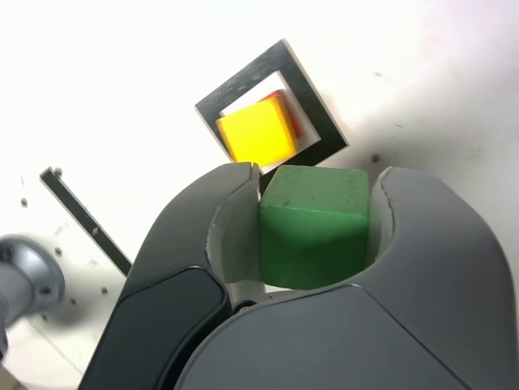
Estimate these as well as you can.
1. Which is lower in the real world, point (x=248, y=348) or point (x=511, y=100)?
Point (x=511, y=100).
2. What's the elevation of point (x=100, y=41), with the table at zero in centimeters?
~0.0 centimetres.
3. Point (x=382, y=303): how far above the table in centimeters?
~23.8 centimetres.
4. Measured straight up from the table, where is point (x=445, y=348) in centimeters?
~24.5 centimetres.
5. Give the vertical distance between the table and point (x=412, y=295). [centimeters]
~23.6 centimetres.
